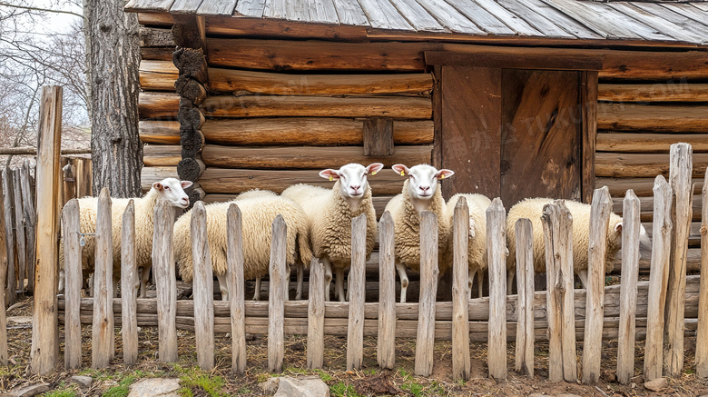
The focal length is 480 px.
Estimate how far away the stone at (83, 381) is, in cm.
338.2
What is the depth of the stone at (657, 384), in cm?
342.6
